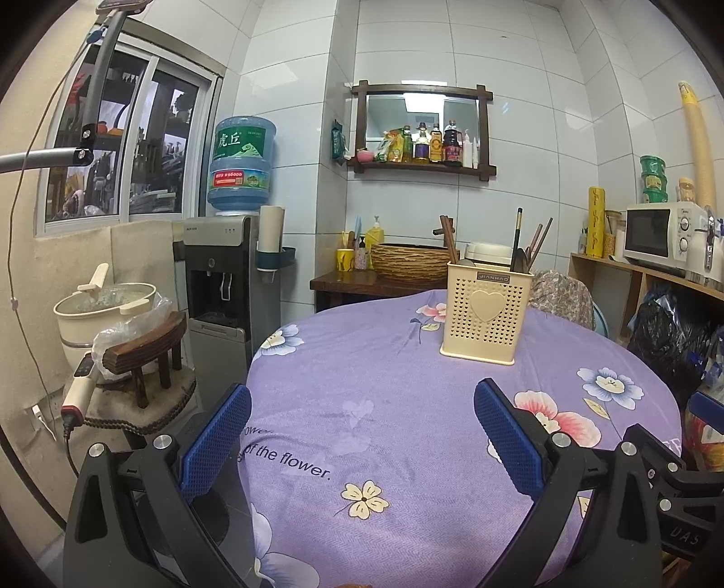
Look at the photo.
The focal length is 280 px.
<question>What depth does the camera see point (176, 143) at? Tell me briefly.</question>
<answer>The z-distance from the camera to point (176, 143) is 33.9 in.</answer>
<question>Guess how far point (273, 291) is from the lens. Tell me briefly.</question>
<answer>The scene depth at point (273, 291) is 44.7 in.</answer>
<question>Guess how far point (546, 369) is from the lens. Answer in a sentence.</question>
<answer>From the look of it, point (546, 369) is 15.3 in from the camera.</answer>
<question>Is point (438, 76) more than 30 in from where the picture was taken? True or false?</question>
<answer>true</answer>
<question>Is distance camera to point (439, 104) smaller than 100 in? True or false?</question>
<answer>true</answer>
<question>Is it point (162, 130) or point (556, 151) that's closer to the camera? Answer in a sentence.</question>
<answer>Looking at point (162, 130) and point (556, 151), the camera sits closer to point (162, 130).</answer>
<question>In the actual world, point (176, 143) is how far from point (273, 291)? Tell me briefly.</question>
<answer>Straight-line distance, point (176, 143) to point (273, 291): 32.9 in.</answer>
